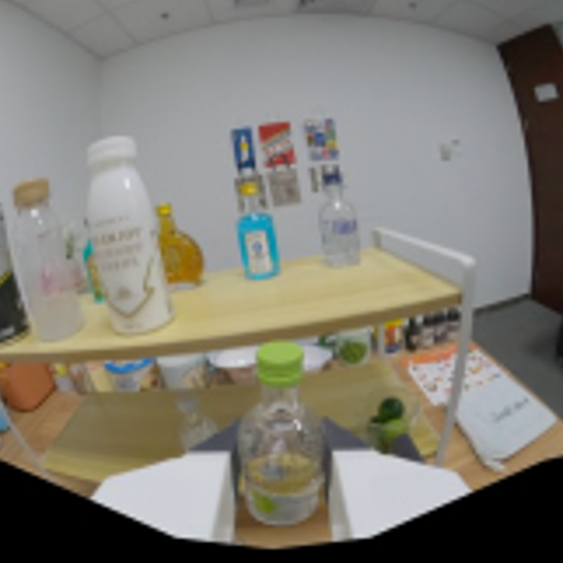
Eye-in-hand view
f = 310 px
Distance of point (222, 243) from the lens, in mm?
2012 millimeters.
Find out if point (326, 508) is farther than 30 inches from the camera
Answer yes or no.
No.
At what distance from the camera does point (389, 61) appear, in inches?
67.5 inches.
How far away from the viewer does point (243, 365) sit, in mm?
630 millimeters.
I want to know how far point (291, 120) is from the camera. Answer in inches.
71.8 inches.
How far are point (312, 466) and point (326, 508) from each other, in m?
0.347 meters.
